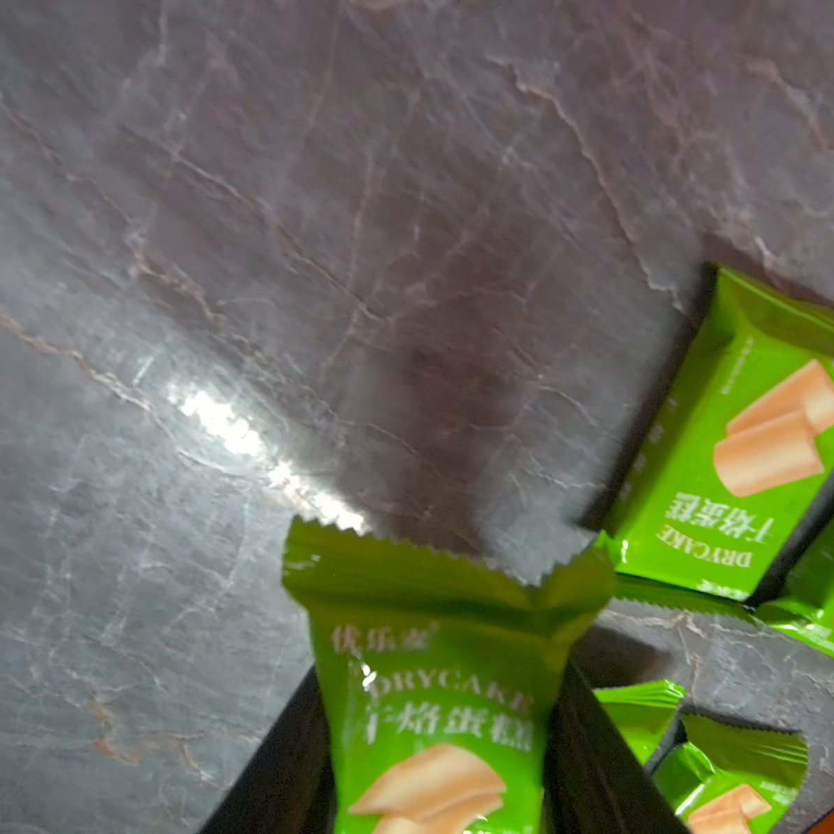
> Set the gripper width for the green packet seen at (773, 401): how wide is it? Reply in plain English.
The real-world width of the green packet seen at (773, 401) is close to 0.044 m.
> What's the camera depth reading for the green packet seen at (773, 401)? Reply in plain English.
The green packet seen at (773, 401) appears at a camera distance of 0.106 m.
